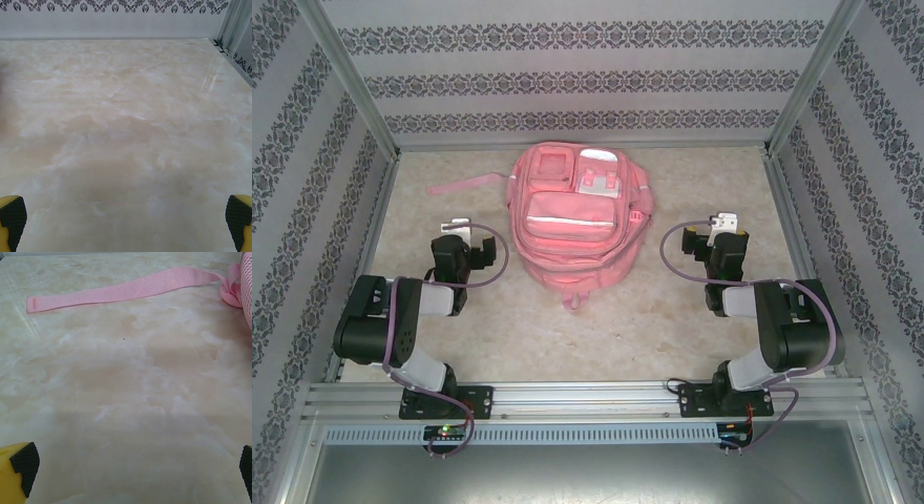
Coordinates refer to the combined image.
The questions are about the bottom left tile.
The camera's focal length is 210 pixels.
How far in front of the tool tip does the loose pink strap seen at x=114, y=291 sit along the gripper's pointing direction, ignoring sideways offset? 0.237 metres
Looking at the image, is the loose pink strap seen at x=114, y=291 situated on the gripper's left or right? left
